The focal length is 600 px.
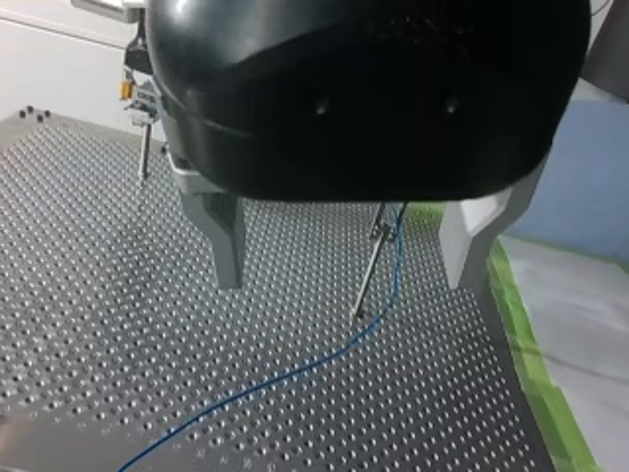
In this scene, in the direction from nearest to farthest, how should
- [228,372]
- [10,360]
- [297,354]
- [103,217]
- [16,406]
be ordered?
[16,406]
[10,360]
[228,372]
[297,354]
[103,217]

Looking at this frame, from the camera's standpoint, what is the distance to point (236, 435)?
1.690 feet

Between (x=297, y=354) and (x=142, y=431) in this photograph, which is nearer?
(x=142, y=431)

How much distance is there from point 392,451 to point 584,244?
2.739ft

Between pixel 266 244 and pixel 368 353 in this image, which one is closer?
pixel 368 353

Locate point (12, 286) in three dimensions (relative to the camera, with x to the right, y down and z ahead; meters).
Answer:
(-0.314, 0.052, 0.615)

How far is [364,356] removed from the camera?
2.170ft

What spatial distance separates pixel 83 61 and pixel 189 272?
0.952 m

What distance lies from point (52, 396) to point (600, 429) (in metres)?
0.563

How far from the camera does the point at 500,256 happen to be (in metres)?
0.991

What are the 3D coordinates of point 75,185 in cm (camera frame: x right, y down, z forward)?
(-33.6, -7.1, 83.8)

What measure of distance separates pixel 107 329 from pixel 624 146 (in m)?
1.220

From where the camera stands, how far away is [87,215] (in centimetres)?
77.5

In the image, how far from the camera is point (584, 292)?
969 millimetres

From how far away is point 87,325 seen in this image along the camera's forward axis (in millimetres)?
591

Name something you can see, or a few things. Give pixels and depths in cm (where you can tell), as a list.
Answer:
- clip post [374, 260]: 69.8 cm
- cable [272, 380]

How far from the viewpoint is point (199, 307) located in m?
0.662

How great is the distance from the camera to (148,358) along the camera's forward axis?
57.0cm
